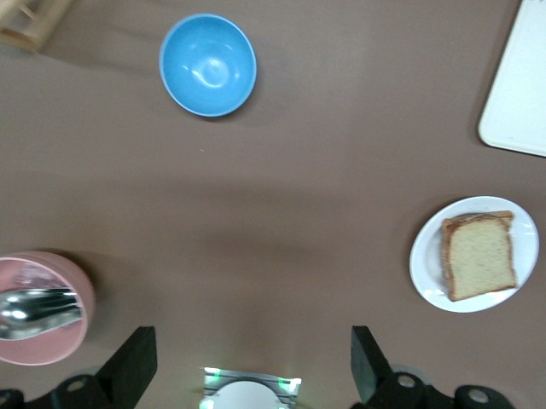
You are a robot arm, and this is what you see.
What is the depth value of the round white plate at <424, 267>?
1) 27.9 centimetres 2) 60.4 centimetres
2
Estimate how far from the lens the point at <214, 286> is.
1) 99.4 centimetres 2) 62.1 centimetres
2
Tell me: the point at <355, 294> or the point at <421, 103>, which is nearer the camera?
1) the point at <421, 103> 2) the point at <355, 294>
1
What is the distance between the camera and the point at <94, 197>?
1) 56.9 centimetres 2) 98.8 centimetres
1
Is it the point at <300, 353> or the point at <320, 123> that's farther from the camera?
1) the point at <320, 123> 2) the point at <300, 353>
2
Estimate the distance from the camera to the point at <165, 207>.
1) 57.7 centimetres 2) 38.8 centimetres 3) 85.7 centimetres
1
